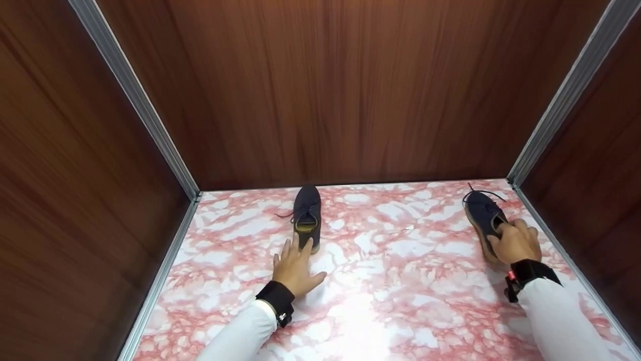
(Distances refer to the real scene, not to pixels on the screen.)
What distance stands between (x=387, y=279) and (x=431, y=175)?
460mm

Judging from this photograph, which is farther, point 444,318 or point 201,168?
point 201,168

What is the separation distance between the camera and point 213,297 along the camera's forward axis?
706mm

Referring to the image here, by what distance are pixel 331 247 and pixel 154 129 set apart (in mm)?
651

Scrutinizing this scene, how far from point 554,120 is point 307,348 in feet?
3.047

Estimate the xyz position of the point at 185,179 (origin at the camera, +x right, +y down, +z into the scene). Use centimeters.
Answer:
(-47.7, -1.4, 96.9)

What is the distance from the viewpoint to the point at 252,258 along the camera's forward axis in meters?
0.784

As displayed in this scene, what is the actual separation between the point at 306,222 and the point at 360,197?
0.238m

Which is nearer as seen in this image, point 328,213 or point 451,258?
point 451,258

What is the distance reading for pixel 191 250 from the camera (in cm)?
81.7

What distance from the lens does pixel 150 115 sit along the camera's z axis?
0.783 meters

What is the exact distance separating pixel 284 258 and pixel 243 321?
19.2 cm

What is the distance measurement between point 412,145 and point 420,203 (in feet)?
0.648

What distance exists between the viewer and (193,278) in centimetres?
75.0

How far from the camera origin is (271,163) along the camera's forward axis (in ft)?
3.117

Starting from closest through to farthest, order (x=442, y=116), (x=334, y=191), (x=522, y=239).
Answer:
(x=522, y=239)
(x=442, y=116)
(x=334, y=191)

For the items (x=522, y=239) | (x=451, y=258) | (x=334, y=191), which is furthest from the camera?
(x=334, y=191)

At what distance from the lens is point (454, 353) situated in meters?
0.578

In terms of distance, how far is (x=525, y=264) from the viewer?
537 millimetres

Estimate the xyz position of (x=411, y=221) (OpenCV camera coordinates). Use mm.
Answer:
(305, 122, 836)

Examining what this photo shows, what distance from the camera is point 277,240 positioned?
0.825 meters

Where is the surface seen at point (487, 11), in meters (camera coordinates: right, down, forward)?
(0.401, -0.398, 0.613)

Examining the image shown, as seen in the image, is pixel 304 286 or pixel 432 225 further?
pixel 432 225
